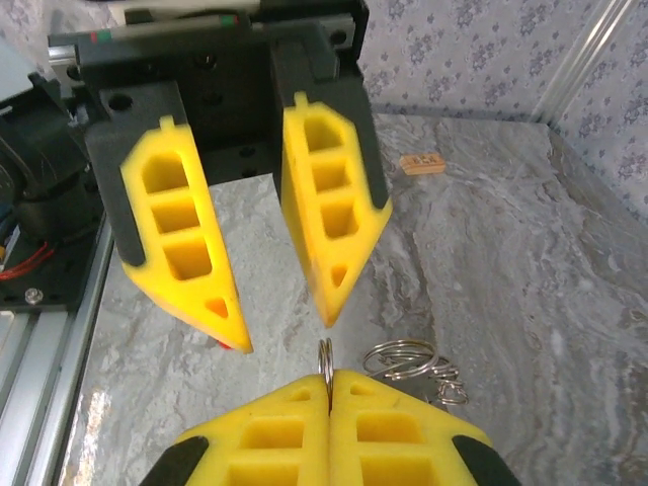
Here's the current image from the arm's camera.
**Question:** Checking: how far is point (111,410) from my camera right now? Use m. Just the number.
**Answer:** 0.303

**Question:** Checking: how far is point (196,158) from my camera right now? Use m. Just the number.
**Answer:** 0.105

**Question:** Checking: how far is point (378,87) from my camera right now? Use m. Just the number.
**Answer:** 0.691

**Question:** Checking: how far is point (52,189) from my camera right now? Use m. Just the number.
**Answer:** 0.343

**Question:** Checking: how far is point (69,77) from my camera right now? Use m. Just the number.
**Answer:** 0.114

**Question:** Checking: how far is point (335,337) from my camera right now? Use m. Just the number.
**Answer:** 0.375

